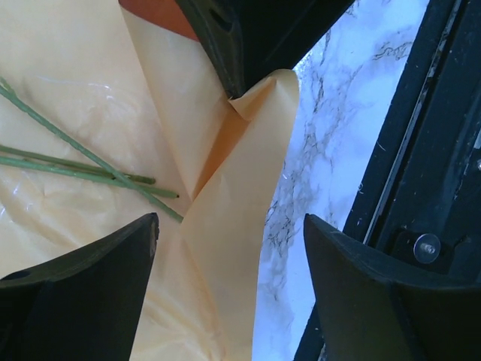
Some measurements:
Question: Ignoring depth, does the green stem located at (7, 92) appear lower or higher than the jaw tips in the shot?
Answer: Higher

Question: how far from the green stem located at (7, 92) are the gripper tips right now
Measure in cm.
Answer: Around 20 centimetres

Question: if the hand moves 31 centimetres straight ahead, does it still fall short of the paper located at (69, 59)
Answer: No

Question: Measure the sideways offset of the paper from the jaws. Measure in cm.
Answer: 12 centimetres to the left

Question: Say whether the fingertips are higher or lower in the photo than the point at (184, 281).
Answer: Higher

